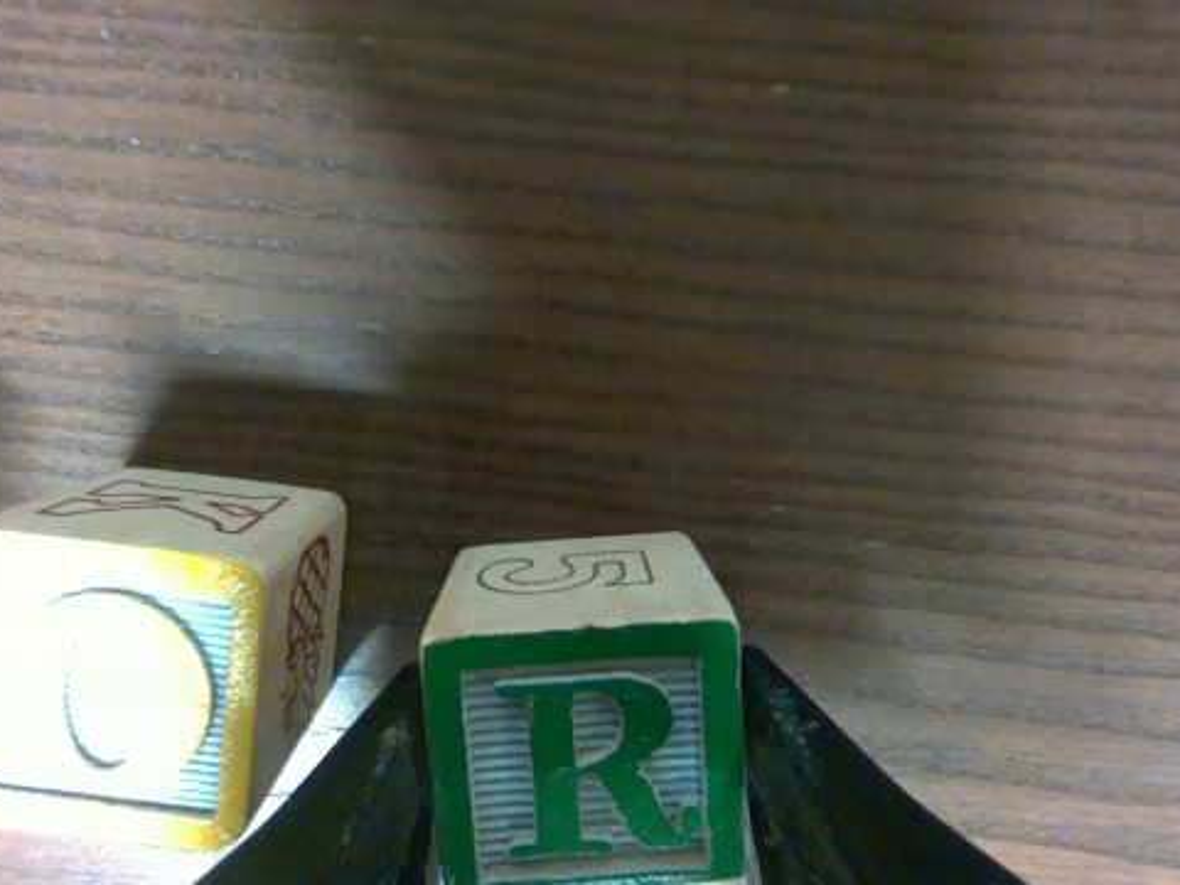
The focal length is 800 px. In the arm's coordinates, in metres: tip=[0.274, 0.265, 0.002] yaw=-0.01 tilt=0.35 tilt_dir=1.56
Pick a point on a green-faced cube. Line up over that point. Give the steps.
Green-faced cube: at (581, 660)
Going straight down, the gripper lands at: (563, 732)
Offset right in the image ≈ 0.002 m
Offset up in the image ≈ 0.016 m
Image right, in the arm's axes = (cos(yaw), sin(yaw)) = (cos(-0.01), sin(-0.01)) = (1.000, -0.010)
Image up, in the arm's axes = (-sin(yaw), cos(yaw)) = (0.010, 1.000)
Move = offset right × image right + offset up × image up = 0.002 × (1.000, -0.010) + 0.016 × (0.010, 1.000) = (0.002, 0.016) m
Goal = tip + move = (0.274, 0.265) + (0.002, 0.016) = (0.276, 0.281) m
Length of the move = √(0.002² + 0.016²) = 0.016 m
Lined up already (within 0.02 m)? 0.016 < 0.02, so yes
